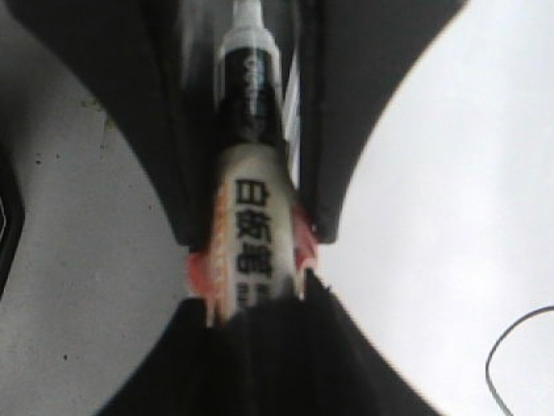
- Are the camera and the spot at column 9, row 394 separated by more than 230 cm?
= No.
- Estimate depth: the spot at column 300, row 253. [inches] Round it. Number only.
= 5
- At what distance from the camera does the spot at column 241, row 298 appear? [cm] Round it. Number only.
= 11
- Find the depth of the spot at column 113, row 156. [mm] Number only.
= 1114
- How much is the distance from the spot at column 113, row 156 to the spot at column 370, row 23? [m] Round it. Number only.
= 1.07
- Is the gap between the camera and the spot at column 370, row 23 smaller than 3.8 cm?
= No.
